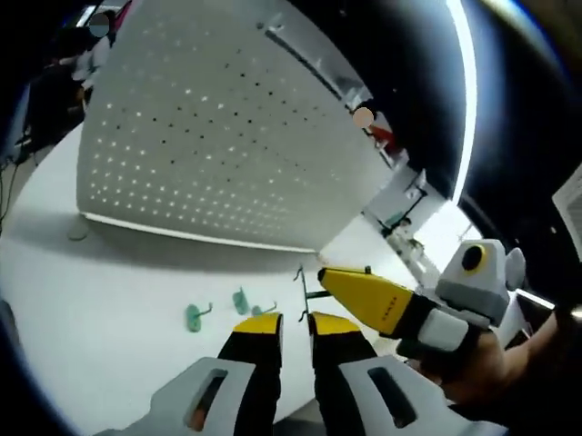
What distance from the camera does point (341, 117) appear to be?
0.312 metres

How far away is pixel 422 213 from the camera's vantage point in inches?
173.35

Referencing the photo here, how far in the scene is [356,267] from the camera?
823mm

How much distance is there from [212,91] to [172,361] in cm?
36.1

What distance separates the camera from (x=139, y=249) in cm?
25.4

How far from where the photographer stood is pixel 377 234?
184.6 centimetres

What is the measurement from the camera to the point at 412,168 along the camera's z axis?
4561 mm

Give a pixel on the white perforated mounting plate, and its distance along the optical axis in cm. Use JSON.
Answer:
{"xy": [217, 136], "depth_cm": 24.5}

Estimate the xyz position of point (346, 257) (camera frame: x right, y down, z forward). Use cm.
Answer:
(23.6, 15.6, 83.5)

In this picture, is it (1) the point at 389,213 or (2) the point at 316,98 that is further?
(1) the point at 389,213

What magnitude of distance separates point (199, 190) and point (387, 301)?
0.309 m

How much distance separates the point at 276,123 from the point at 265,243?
0.312m

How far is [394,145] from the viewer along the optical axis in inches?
155.96

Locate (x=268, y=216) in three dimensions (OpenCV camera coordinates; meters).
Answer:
(-0.056, -0.013, 0.426)

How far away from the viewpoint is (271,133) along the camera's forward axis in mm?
282

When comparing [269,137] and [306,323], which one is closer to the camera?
[269,137]

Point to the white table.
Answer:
[109, 291]

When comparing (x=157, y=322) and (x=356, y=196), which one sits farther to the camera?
(x=356, y=196)

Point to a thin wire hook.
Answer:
(303,283)

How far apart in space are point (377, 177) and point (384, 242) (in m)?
1.492
